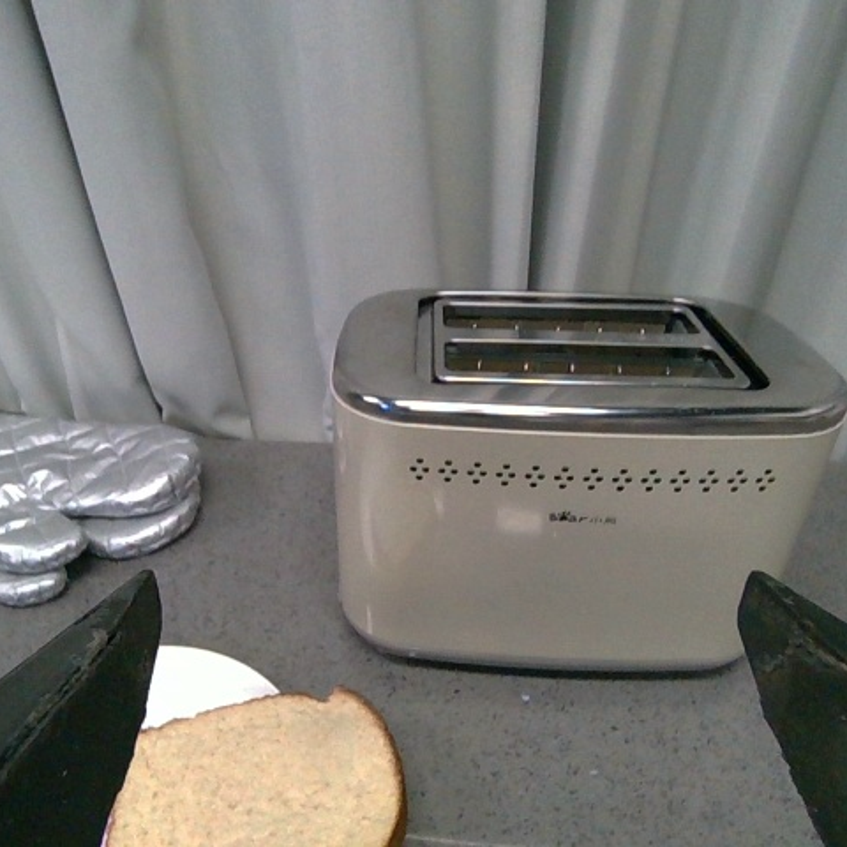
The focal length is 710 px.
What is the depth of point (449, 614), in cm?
38.0
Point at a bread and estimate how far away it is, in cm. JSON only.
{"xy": [281, 768], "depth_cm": 32.7}
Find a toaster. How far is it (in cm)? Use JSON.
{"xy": [572, 472], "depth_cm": 32.2}
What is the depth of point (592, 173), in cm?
50.2
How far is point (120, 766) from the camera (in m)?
0.087
